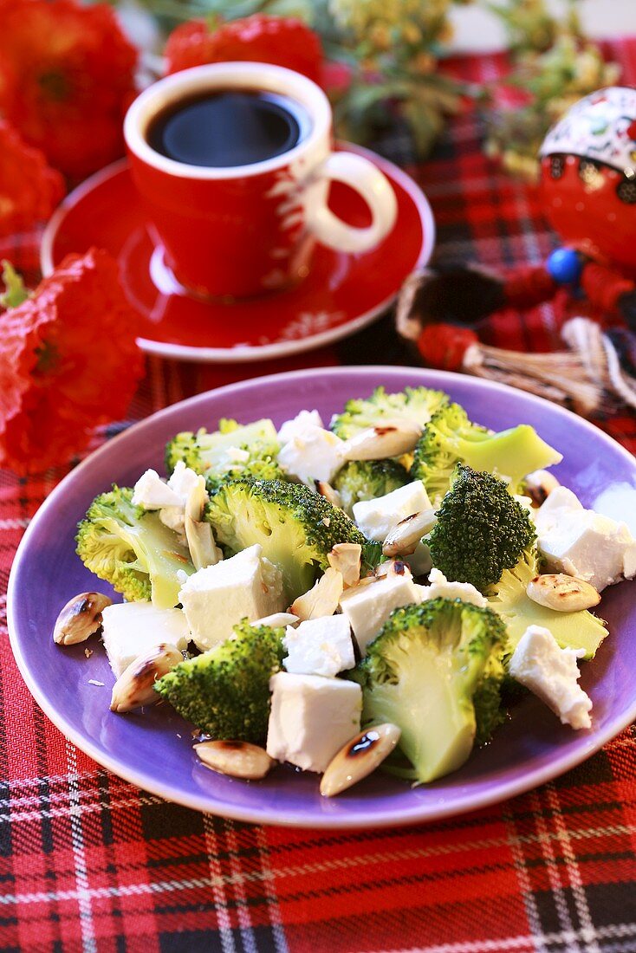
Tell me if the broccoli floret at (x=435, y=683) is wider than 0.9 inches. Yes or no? Yes
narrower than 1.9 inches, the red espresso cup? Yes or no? No
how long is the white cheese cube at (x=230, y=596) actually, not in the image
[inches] Approx. 1.0 inches
